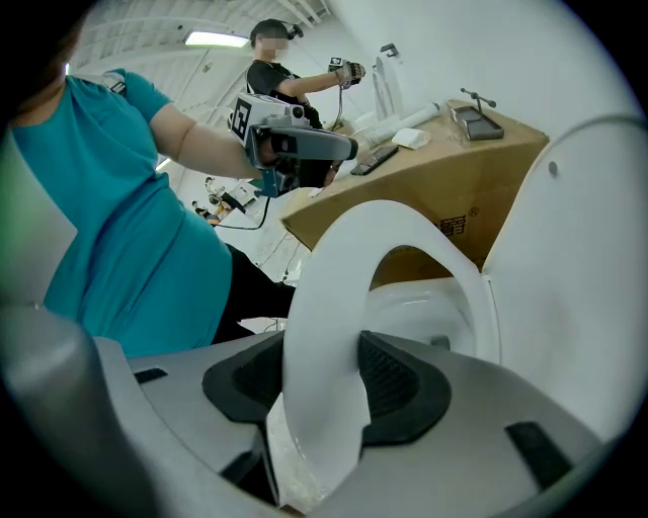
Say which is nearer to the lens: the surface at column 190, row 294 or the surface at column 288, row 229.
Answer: surface at column 190, row 294
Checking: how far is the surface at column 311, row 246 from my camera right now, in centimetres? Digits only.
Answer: 61
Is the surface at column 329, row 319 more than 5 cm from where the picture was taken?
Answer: Yes.
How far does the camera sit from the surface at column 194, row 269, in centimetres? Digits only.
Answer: 27
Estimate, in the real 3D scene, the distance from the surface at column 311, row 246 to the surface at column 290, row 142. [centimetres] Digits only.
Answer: 47
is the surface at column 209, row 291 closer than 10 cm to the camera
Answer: No.
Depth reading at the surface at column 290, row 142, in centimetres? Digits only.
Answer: 15
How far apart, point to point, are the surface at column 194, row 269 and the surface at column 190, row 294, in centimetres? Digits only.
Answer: 6
